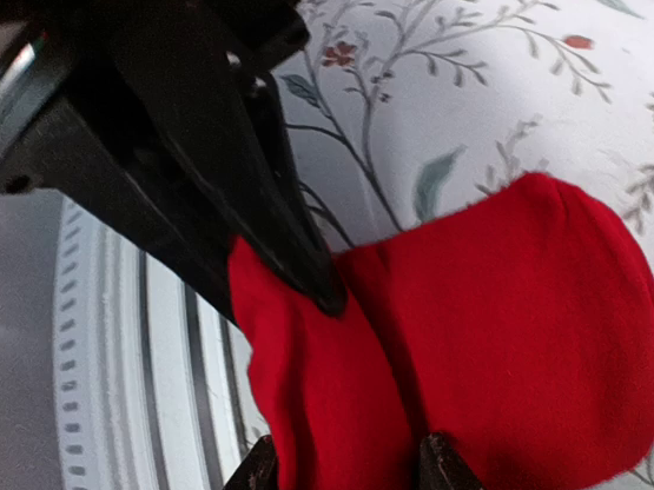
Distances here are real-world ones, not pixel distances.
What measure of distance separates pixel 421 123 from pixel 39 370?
0.792 feet

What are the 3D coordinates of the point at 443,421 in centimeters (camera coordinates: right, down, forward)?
(3.0, 4.5, 9.4)

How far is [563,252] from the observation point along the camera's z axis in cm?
9.4

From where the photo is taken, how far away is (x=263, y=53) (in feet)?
0.37

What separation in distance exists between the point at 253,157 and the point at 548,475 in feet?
0.34

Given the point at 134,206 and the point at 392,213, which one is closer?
the point at 134,206

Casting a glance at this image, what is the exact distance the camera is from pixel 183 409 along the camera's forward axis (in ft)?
0.45

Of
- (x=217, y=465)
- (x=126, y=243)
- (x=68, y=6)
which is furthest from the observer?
(x=126, y=243)

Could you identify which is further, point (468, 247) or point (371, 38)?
point (371, 38)

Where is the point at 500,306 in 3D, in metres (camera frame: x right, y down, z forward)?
(0.045, 0.016, 0.098)

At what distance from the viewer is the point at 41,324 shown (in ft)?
0.66

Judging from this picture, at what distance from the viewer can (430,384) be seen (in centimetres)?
9.8

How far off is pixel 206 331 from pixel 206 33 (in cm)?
10.7

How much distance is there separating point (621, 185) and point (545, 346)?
0.175 ft

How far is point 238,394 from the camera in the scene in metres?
0.13

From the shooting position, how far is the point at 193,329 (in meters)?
0.15

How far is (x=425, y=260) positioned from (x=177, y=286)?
0.10 meters

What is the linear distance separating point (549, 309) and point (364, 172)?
0.07 m

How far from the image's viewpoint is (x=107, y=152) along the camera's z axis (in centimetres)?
7.3

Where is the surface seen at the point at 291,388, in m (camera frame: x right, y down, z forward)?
(-0.007, 0.029, 0.079)

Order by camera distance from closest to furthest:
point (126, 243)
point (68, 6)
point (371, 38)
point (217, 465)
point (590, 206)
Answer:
1. point (68, 6)
2. point (590, 206)
3. point (217, 465)
4. point (371, 38)
5. point (126, 243)

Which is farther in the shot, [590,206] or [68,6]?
[590,206]

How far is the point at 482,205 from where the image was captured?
0.11m
